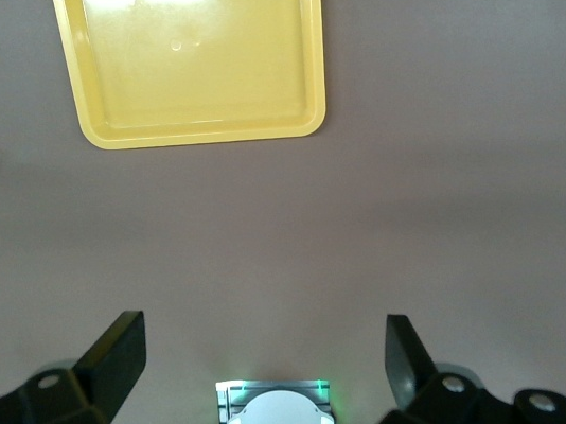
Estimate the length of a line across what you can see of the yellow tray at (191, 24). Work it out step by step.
True size ≈ 33.4 cm
Edge pixels: (62, 44), (322, 26)
Size in the image = √((322 - 62)² + (44 - 26)²) = 261 px
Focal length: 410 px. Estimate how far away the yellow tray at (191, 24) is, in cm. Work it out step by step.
Distance = focal length × true size / size in the image = 410 × 33.4 / 261 = 52.5 cm
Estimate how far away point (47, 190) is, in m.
0.61
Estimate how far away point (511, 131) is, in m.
0.59
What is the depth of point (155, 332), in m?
0.68
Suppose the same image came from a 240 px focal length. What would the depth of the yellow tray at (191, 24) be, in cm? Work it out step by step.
Distance = focal length × true size / size in the image = 240 × 33.4 / 261 = 30.7 cm
